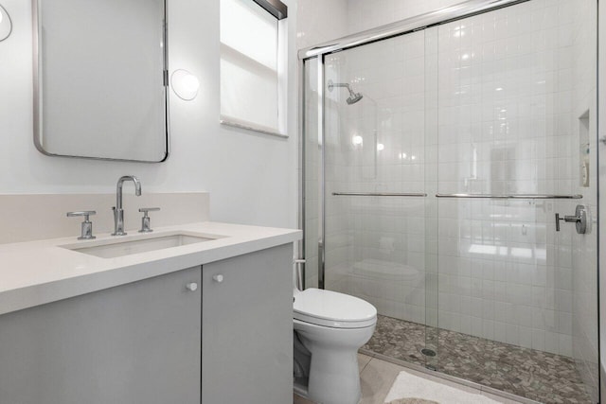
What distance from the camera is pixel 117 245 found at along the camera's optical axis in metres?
1.13

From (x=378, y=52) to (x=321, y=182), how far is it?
3.18 ft

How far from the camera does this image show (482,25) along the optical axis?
1981 millimetres

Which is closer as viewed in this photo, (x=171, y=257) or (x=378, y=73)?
(x=171, y=257)

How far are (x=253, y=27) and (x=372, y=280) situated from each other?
186cm

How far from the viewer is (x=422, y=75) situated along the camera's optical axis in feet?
6.95

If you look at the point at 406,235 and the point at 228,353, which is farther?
the point at 406,235

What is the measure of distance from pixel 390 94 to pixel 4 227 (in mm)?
2129

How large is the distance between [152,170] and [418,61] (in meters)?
1.74

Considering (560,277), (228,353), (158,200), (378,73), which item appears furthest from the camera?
(378,73)

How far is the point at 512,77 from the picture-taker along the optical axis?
6.53 feet

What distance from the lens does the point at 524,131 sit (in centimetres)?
197

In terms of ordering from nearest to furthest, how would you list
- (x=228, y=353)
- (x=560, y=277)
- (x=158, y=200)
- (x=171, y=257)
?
(x=171, y=257), (x=228, y=353), (x=158, y=200), (x=560, y=277)

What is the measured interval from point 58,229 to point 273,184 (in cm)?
119

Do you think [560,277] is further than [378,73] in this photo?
No

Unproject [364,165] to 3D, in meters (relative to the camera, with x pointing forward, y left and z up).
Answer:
(2.30, -0.44, 0.27)

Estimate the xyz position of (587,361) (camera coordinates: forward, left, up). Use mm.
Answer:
(1589, -1414, -795)

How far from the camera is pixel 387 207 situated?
227 cm

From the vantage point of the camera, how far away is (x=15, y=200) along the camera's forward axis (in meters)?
1.01

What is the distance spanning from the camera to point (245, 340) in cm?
101

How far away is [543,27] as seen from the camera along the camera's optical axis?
6.01 ft

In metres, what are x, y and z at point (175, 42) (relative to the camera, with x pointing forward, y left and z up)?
(1.47, 0.59, 0.74)

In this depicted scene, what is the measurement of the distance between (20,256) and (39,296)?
1.11 ft
